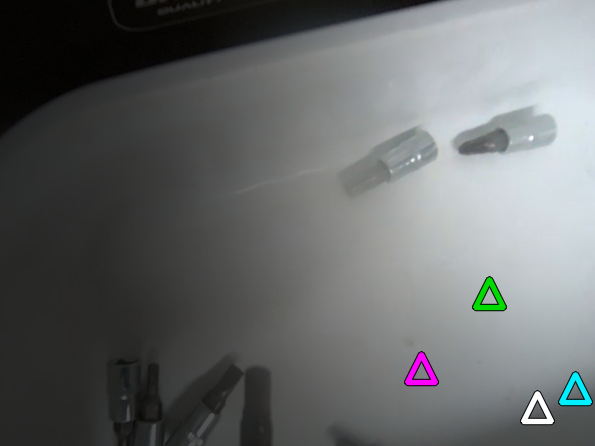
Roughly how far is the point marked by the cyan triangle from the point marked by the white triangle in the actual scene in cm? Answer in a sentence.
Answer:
It comes to 1.6 centimeters.
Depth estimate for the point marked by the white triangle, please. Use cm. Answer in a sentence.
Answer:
It's about 16.7 centimeters away.
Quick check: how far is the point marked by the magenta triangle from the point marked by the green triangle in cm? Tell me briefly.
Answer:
approx 3.6 centimeters
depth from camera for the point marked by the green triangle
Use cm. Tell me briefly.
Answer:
About 16.9 centimeters from the camera.
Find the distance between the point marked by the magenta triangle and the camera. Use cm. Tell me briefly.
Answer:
Maybe 16.2 centimeters.
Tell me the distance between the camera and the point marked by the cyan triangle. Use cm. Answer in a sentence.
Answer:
The point marked by the cyan triangle sits about 17.0 centimeters away.
